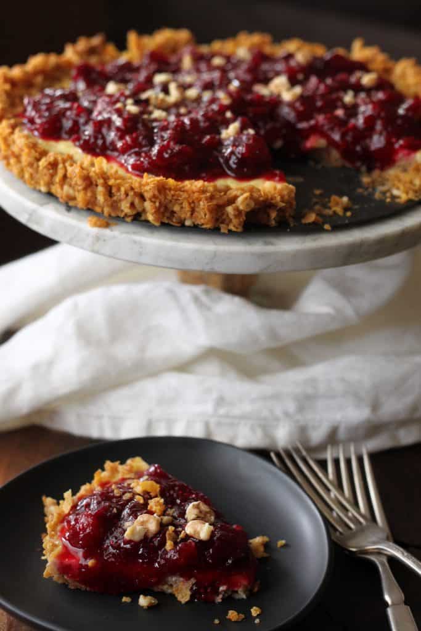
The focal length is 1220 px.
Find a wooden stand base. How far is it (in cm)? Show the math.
Position in the image: (220, 281)
Edge pixels: (179, 276), (254, 284)
Span in pixels = √((254 - 179)² + (284 - 276)²) = 75 px
Real span ≈ 5.3 cm
Distance = focal length · real span / span in pixels = 1220 · 5.3 / 75 = 86.2 cm
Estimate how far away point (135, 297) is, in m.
0.805
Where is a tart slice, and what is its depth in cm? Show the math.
Position in the image: (147, 537)
Edge pixels: (47, 518), (255, 559)
Span in pixels = √((255 - 47)² + (559 - 518)²) = 212 px
Real span ≈ 10.7 cm
Distance = focal length · real span / span in pixels = 1220 · 10.7 / 212 = 61.6 cm
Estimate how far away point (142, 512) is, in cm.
62.6
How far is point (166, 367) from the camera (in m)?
0.794
